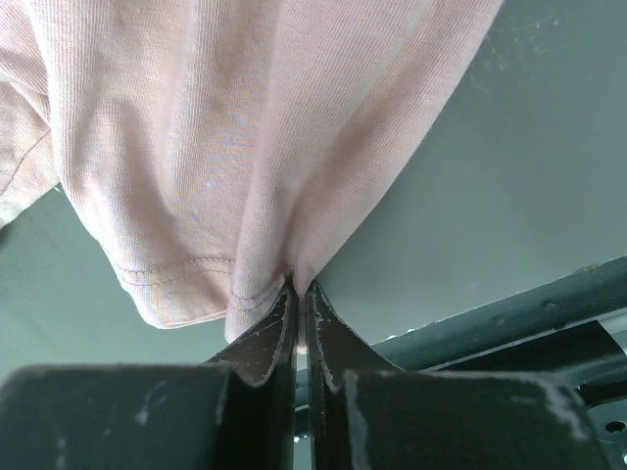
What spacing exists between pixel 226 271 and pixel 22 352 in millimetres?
150

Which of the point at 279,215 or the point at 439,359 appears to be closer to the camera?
the point at 279,215

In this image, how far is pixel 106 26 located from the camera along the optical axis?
108 millimetres

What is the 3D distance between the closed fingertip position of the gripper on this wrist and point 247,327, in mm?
27

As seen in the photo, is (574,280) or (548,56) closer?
(548,56)

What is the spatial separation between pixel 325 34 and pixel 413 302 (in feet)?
0.315

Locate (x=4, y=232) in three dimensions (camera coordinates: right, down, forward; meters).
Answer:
(-0.134, -0.002, 0.165)

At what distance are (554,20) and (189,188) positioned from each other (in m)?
0.114

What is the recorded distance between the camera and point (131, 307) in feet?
0.574

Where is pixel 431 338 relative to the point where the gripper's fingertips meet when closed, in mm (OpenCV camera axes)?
(57, 25, 23)

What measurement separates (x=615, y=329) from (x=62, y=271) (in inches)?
9.14

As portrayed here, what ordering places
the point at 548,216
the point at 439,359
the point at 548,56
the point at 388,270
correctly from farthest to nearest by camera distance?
1. the point at 439,359
2. the point at 388,270
3. the point at 548,216
4. the point at 548,56

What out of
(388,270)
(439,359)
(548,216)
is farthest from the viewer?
(439,359)

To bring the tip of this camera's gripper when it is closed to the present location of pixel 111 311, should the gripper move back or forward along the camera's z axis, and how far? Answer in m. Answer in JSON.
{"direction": "forward", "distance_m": 0.030}

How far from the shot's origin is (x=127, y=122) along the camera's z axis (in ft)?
0.399

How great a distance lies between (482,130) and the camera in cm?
11.0

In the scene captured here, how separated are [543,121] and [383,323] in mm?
89

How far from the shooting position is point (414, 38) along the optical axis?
0.326ft

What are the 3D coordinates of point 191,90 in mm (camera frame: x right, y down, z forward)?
(-36, -43, 111)

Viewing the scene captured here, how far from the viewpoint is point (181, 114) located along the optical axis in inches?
4.53

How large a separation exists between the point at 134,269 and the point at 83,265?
0.144ft

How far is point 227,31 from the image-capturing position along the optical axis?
10.3 centimetres

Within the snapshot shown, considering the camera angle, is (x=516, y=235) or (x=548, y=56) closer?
(x=548, y=56)

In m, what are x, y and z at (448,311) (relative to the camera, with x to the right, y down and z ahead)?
(0.051, 0.028, 0.144)

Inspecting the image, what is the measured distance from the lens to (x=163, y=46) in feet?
0.364

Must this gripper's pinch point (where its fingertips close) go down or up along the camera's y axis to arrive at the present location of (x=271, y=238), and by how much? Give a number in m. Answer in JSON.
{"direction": "up", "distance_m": 0.020}

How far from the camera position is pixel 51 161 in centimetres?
13.3
